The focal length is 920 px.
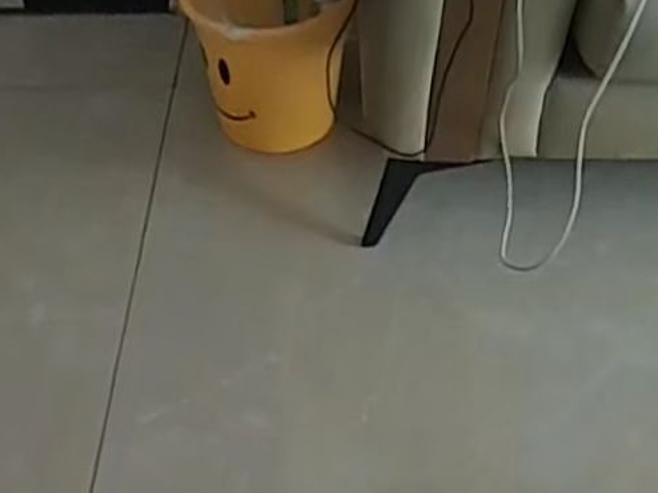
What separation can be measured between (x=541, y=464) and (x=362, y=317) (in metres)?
0.273

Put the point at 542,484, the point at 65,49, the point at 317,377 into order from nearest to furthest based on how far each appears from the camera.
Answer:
1. the point at 542,484
2. the point at 317,377
3. the point at 65,49

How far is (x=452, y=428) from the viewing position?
1011mm

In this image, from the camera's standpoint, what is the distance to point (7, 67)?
148.0 cm

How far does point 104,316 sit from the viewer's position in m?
1.094

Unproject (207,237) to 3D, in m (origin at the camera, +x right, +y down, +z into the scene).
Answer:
(-0.158, -0.011, 1.185)

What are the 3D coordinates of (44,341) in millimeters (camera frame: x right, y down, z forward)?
(-332, 111, 1060)

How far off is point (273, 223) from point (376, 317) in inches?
7.97

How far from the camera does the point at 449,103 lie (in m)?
0.995

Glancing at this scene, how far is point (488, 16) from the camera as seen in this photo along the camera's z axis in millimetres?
926

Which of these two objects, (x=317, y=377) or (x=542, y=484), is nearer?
(x=542, y=484)

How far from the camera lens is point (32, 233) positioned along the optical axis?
46.74 inches

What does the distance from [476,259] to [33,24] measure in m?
0.884

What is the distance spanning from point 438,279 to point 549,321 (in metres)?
0.140

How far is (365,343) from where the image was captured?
3.542 ft

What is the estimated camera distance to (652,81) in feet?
3.148

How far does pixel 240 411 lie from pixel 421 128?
0.373 meters

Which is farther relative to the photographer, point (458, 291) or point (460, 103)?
point (458, 291)

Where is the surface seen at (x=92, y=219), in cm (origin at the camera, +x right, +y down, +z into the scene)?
(-31.3, -3.6, 120.6)

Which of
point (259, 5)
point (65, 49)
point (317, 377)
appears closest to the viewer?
point (317, 377)

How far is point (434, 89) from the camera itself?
99.1 centimetres

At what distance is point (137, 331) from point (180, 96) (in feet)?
1.446
